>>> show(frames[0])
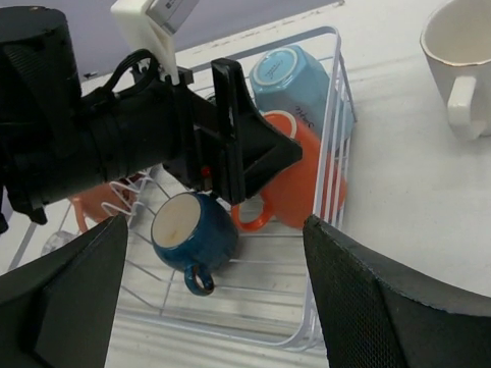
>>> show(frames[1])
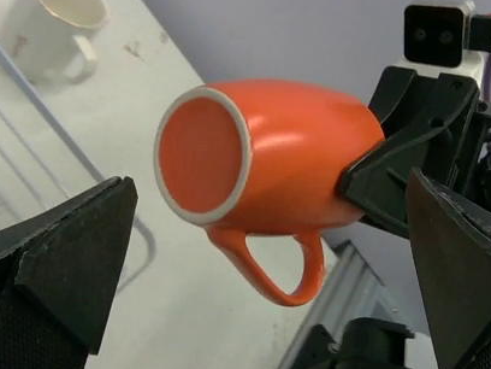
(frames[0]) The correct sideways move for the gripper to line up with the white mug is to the right.
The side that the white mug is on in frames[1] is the left.
